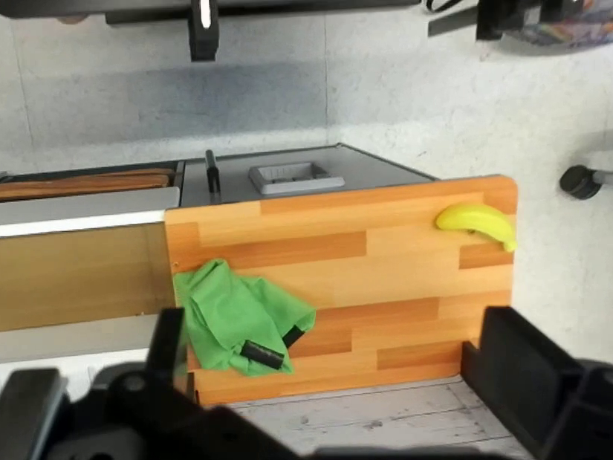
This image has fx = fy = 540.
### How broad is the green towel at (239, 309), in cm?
13cm

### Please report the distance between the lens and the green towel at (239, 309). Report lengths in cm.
59cm

